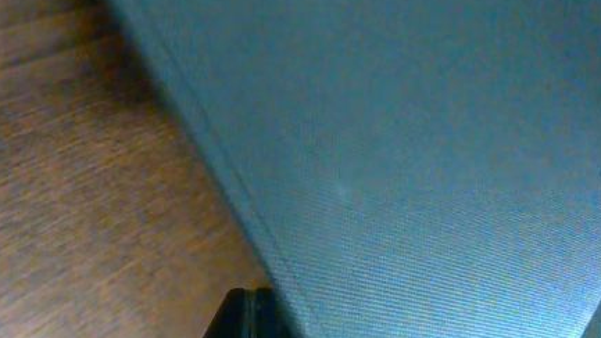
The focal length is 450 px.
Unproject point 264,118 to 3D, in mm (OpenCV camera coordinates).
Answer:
(-8, -12, 102)

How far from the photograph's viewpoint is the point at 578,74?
18.3cm

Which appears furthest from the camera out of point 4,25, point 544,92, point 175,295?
point 544,92

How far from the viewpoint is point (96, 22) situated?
0.306 ft

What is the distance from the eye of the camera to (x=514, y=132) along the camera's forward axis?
0.155 meters

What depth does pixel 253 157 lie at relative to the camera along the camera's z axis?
99 mm

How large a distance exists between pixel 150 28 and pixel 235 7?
0.070ft

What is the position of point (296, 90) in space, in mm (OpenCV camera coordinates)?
(-1, -19, 108)

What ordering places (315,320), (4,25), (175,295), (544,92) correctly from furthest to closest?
(544,92) → (175,295) → (315,320) → (4,25)

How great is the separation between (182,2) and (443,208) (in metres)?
0.088

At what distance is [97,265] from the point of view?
111mm

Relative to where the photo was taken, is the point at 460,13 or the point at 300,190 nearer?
the point at 300,190

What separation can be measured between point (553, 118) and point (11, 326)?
180 millimetres

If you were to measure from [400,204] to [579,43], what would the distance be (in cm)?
12.2

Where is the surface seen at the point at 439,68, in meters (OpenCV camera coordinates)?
(0.041, -0.030, 0.139)

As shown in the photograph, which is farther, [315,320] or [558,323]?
[558,323]

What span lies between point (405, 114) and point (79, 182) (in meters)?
0.087

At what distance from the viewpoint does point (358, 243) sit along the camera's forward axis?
112mm

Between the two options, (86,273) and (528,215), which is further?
(528,215)

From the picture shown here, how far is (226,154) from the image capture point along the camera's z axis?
0.095m

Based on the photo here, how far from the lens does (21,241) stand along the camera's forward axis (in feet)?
0.310

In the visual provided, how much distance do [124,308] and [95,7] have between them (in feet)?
0.259

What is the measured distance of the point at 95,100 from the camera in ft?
0.322
